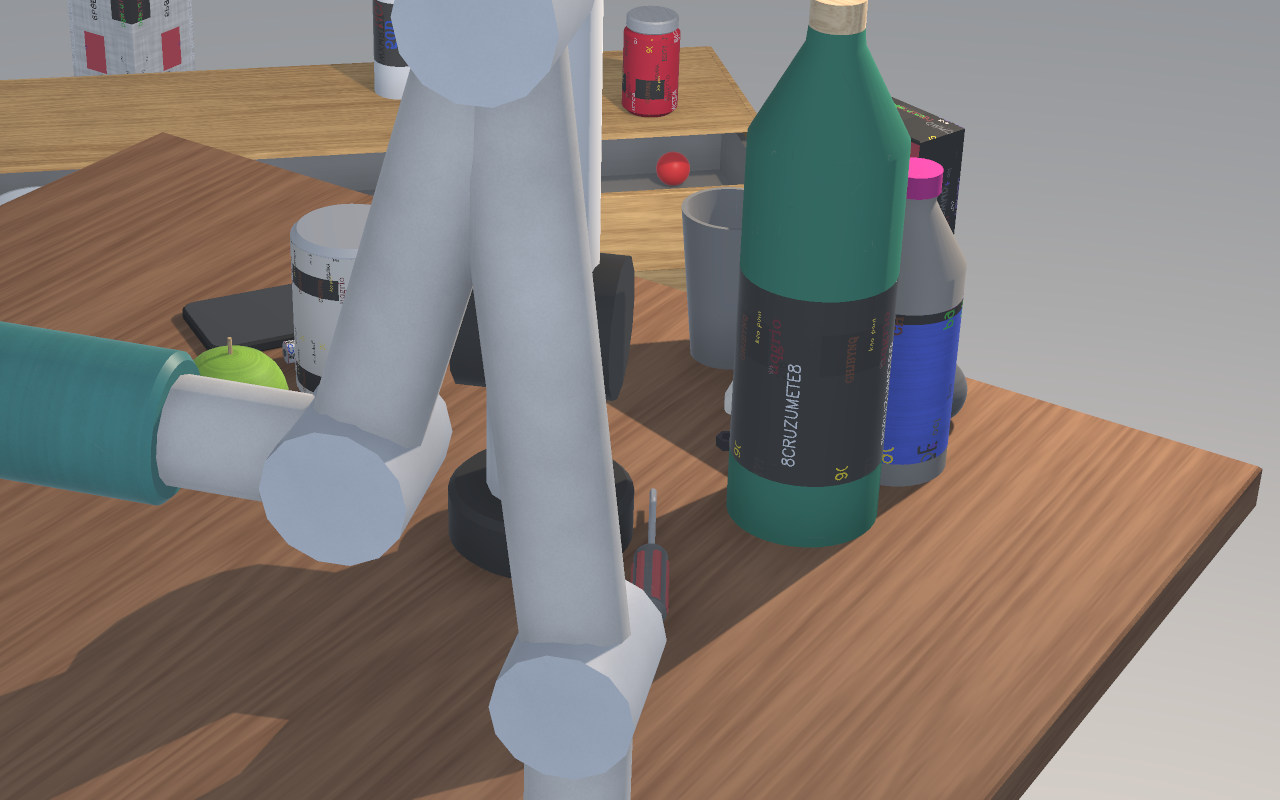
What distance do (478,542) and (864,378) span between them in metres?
0.230

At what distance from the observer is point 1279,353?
11.143 ft

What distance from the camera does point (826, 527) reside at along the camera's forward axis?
135.2 cm

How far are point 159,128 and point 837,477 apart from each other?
1510 mm

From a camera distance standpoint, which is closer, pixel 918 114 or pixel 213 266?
pixel 918 114

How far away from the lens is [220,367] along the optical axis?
1399 mm

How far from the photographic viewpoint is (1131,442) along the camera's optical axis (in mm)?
1474

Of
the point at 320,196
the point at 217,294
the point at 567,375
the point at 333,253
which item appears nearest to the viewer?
the point at 567,375

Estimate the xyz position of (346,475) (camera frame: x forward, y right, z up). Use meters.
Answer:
(0.850, -0.104, -0.027)

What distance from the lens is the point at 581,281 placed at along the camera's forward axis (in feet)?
2.684

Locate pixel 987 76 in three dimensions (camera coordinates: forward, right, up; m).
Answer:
(4.319, 0.627, 0.583)

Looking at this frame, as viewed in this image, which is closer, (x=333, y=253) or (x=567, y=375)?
(x=567, y=375)

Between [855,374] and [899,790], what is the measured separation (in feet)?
0.818

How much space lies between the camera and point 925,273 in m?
1.356

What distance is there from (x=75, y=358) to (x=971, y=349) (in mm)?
2591

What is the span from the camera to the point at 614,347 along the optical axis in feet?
4.163

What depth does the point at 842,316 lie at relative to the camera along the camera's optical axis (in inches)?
50.68

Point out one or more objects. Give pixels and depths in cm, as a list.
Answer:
- bottle (817, 291): 127.9 cm
